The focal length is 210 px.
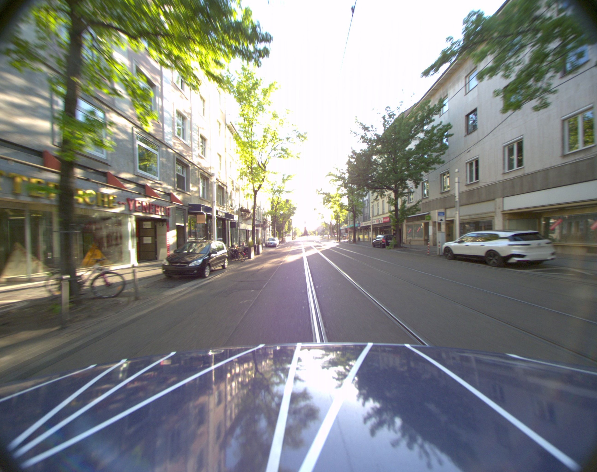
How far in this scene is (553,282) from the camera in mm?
7092

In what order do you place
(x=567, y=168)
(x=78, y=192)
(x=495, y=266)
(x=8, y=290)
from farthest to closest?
(x=567, y=168)
(x=495, y=266)
(x=78, y=192)
(x=8, y=290)

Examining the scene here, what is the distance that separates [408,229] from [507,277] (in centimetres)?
2149

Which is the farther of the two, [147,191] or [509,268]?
[147,191]

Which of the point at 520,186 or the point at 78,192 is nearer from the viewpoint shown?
the point at 78,192

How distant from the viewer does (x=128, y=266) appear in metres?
11.0

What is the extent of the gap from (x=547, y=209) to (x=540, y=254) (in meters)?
5.71

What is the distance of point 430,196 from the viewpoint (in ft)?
74.6

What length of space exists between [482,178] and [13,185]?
25085 mm

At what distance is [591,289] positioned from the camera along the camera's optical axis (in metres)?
6.22

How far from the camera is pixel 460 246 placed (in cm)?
1174

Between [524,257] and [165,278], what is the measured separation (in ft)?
47.4

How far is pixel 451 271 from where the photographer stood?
913 centimetres

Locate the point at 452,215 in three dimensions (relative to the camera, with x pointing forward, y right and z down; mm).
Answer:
(19734, 14364, -2179)

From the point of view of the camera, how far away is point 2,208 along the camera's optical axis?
22.0 ft

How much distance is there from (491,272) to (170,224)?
17.9 meters

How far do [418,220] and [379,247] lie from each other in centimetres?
774

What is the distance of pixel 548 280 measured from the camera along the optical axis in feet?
24.5

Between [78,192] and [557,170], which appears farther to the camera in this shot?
[557,170]

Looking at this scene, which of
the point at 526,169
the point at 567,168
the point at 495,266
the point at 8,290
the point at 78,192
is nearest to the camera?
the point at 8,290

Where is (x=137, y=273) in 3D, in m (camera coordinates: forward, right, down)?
(9.84, -7.62, 1.66)

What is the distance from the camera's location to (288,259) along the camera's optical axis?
591 inches

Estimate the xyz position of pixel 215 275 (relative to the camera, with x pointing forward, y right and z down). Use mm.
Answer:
(9682, -3888, 1722)
